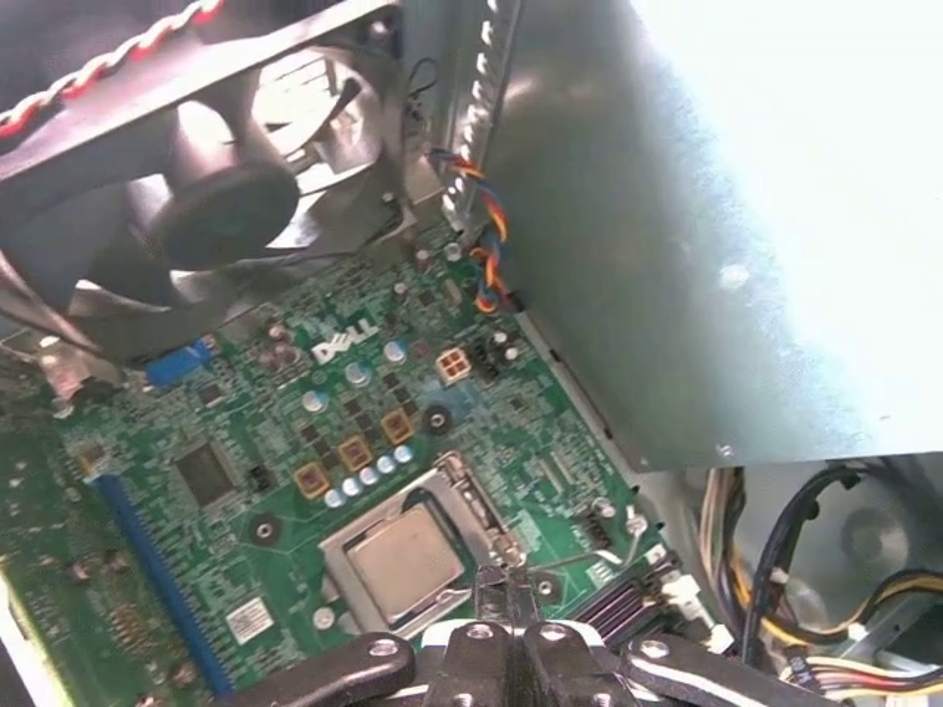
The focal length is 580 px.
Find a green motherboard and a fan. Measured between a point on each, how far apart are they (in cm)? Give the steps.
Green motherboard: at (372, 438), depth ≈ 22.4 cm
Fan: at (230, 162), depth ≈ 12.2 cm
Offset across the image ≈ 7.2 cm
Depth offset = 22.4 - 12.2 = 10.2 cm
Distance = √(offset across the image² + depth offset²) = √(7.2² + 10.2²) = 12.5 cm
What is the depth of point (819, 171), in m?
0.096
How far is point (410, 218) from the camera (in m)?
0.212
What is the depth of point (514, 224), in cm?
21.4
